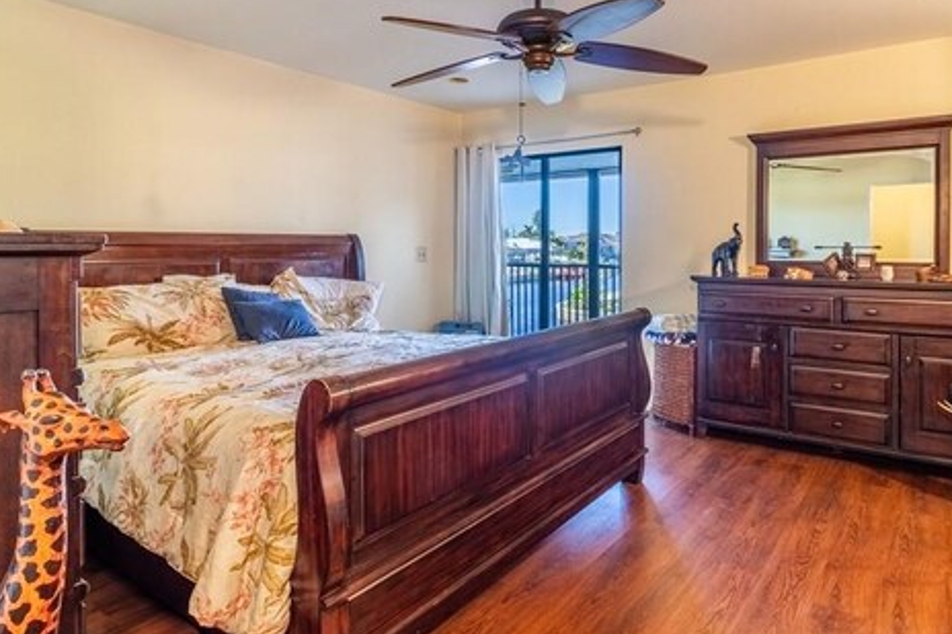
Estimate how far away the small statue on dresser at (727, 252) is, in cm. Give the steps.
Edges: (734, 222), (725, 276)
Real size ≈ 37.9 cm
Size in pixels = √((734 - 725)² + (276 - 222)²) = 55 px
Focal length ≈ 610 px
Depth = focal length × real size / size in pixels = 610 × 37.9 / 55 = 420.3 cm
